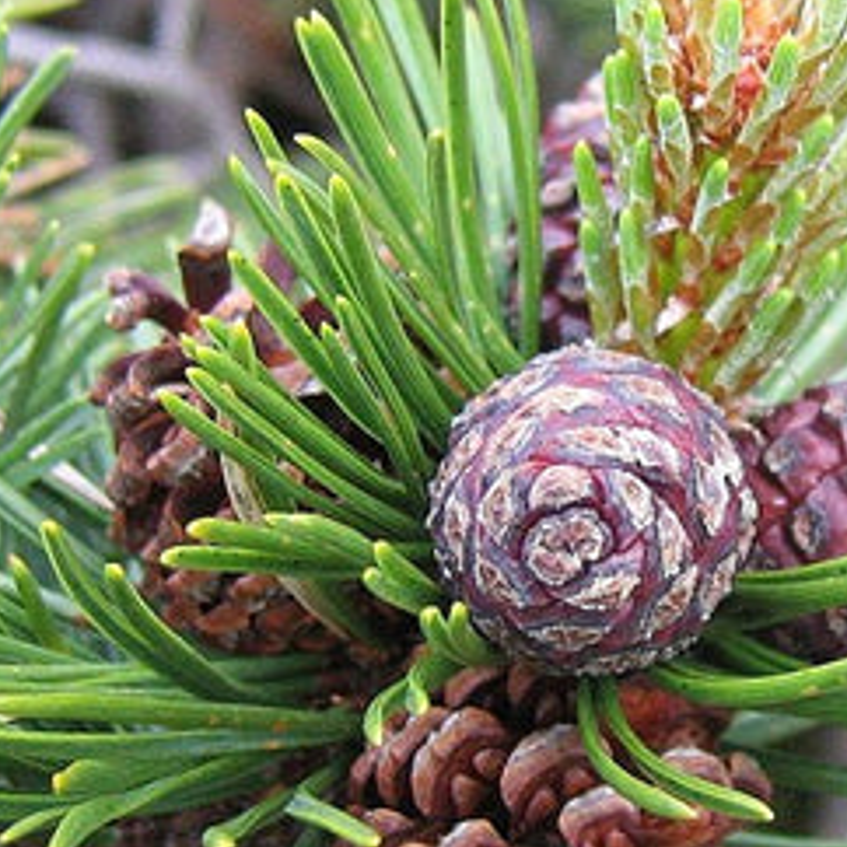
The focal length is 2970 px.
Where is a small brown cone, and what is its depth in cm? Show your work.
Pixel: (187, 460)
Edge pixels: (204, 215), (225, 649)
Size in the image = sqrt((225 - 204)^2 + (649 - 215)^2) = 435 px
Real size ≈ 3.5 cm
Distance = focal length * real size / size in the image = 2970 * 3.5 / 435 = 23.9 cm
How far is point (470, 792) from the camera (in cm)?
23.2
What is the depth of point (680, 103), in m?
0.224
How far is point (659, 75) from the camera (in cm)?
22.4
